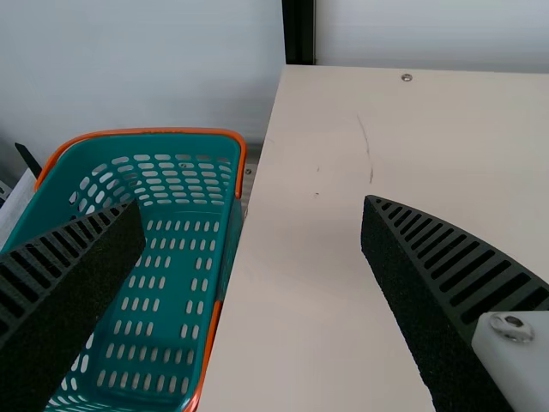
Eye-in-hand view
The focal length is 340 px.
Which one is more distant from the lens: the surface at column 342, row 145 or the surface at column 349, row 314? the surface at column 342, row 145
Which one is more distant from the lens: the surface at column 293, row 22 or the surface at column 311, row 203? the surface at column 293, row 22
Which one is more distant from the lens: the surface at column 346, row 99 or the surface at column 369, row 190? the surface at column 346, row 99
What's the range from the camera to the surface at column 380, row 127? approximately 429 millimetres
